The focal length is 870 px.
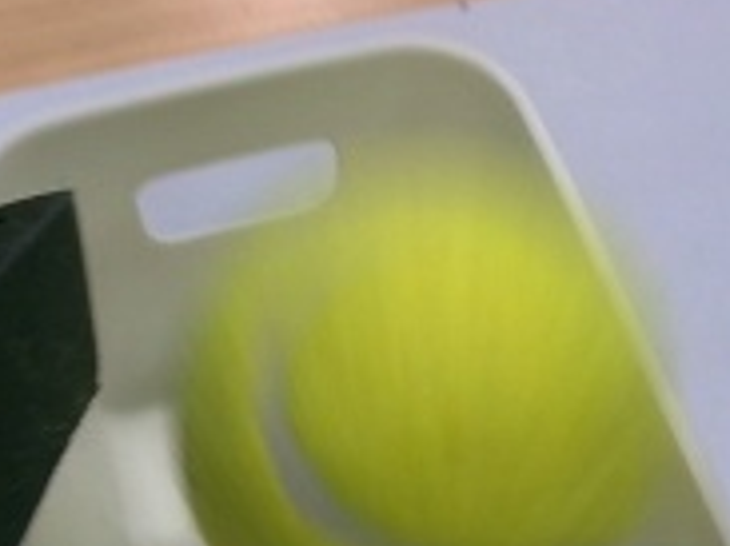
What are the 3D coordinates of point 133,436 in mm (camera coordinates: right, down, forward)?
(-58, 41, 216)

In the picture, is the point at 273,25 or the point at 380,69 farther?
the point at 273,25

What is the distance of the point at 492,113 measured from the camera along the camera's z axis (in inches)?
6.17

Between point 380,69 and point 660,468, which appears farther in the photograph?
point 380,69

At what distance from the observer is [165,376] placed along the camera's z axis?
0.690 ft

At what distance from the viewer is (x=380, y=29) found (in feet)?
0.92

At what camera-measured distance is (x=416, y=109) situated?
16.4 cm

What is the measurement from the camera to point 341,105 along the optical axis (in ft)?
0.54

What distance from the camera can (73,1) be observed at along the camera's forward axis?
310mm

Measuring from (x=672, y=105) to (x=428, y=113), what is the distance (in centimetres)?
13.9

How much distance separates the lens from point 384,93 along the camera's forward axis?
163 mm

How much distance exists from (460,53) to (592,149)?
0.12 metres

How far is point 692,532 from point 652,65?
0.19 meters

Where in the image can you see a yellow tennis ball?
(428,420)

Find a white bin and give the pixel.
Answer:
(568, 177)

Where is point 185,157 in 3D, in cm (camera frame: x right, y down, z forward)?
(-3.3, -2.1, 16.3)

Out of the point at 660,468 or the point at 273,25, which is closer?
the point at 660,468

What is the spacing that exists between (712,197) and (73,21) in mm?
219

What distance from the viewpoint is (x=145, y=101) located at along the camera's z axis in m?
0.15
